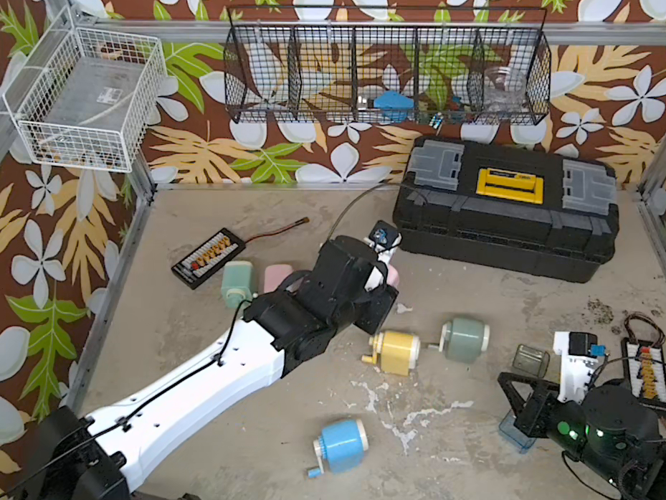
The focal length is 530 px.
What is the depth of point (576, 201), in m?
0.954
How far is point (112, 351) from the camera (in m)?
1.004
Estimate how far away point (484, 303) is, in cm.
103.2
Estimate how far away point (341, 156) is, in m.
1.206
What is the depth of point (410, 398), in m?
0.911
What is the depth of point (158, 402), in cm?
46.2
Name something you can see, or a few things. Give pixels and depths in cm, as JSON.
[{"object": "black wire basket", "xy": [333, 64], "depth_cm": 100.0}, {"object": "black plastic toolbox", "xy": [546, 210], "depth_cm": 94.6}]
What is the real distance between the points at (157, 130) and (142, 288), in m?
0.349
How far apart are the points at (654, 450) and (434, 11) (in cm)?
75.9
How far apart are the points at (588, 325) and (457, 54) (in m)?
0.570
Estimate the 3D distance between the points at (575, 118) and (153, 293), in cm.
94.2
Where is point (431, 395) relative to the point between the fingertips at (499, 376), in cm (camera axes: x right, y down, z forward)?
-7.9, 7.5, 16.2
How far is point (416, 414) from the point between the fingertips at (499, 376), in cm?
20.1
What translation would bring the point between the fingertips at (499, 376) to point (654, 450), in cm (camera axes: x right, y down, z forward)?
12.5, 3.3, -18.1
